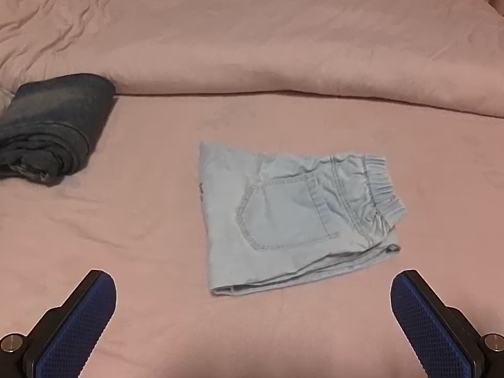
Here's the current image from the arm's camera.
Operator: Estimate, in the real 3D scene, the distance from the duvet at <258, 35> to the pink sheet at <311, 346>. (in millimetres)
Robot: Around 530 mm.
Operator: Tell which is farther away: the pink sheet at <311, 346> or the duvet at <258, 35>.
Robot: The duvet.
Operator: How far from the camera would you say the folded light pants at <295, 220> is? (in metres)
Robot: Around 0.393 m.
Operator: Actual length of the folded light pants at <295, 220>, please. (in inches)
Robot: Around 9.9 in.
